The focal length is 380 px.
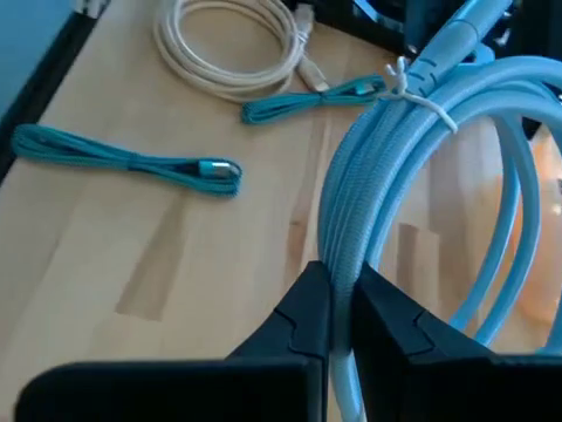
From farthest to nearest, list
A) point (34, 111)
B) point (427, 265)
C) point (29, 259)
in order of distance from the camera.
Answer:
point (427, 265) > point (34, 111) > point (29, 259)

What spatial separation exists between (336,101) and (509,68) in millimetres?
287

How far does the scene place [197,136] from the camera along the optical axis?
33.7cm

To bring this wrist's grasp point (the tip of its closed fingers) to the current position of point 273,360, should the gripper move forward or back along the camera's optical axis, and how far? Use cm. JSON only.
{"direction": "back", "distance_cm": 7.2}

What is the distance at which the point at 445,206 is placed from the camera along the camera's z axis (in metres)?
0.380

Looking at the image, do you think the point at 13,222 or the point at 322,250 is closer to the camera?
the point at 322,250

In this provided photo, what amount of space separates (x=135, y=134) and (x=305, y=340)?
30.0 cm

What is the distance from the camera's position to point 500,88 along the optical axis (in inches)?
4.22

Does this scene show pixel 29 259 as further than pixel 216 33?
No

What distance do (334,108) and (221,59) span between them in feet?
0.399

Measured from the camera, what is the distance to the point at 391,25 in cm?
42.9

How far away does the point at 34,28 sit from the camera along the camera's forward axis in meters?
0.347

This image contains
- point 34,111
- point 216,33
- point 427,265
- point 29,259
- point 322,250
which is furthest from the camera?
point 216,33

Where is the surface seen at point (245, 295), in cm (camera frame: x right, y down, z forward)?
(-2.7, 6.5, 29.5)

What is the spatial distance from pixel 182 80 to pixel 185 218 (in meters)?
0.136

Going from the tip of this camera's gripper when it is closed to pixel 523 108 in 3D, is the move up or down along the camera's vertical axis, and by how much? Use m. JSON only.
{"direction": "up", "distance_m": 0.050}

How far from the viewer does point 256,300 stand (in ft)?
0.969

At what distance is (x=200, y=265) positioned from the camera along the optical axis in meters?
0.295

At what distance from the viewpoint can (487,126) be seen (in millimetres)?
444

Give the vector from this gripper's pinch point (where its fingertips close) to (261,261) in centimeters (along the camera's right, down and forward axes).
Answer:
(-3.3, 2.2, 20.0)

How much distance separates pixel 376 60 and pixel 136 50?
0.257 metres

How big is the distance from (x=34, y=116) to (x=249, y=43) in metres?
0.207

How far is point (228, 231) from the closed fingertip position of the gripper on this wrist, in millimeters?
211

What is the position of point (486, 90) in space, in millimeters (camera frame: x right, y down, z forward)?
(59, -34, 105)

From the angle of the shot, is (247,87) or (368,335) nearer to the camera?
(368,335)

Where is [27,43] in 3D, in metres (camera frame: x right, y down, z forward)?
(-0.217, -0.143, 0.338)

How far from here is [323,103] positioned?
0.379 meters
